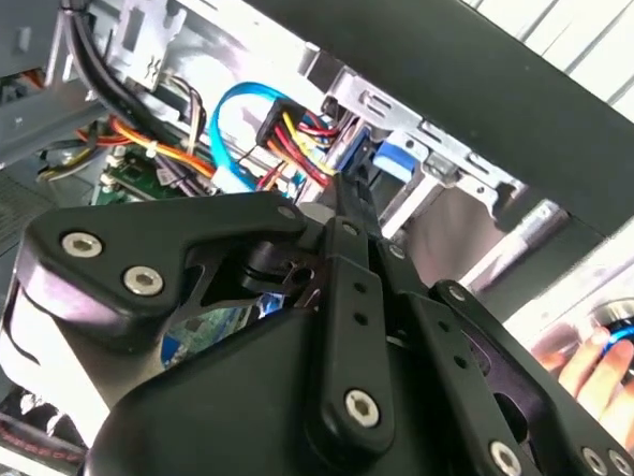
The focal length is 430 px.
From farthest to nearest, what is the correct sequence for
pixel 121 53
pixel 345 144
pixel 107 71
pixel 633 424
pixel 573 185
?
pixel 633 424
pixel 121 53
pixel 107 71
pixel 345 144
pixel 573 185

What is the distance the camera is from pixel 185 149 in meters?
0.278

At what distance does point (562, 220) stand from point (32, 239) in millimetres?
169

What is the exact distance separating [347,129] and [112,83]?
12.9cm

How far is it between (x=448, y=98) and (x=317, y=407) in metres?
0.116

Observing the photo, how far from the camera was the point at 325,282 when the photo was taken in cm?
9.3

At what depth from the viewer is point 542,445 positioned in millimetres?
90

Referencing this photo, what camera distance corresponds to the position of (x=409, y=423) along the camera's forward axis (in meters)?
0.075

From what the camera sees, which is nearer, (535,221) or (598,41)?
(535,221)

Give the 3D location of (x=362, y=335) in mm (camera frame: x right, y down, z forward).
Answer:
(8, 18, 79)

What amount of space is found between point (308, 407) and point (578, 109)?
0.133 meters

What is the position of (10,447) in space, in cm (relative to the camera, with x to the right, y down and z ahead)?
(-24.2, 16.5, 33.4)

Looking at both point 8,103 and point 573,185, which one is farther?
point 8,103

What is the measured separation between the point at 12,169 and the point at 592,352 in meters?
0.520

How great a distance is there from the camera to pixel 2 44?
24.3 centimetres

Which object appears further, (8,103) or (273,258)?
(8,103)

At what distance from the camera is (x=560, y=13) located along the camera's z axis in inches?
10.74

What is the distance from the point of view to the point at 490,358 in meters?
0.107

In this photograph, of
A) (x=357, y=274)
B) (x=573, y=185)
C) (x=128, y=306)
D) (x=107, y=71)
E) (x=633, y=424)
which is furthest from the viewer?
(x=633, y=424)

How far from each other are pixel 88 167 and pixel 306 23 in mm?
313

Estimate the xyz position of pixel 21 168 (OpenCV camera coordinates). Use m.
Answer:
(-0.254, -0.060, 0.359)

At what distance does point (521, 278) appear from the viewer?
0.576 ft

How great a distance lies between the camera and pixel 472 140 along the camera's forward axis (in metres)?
0.149
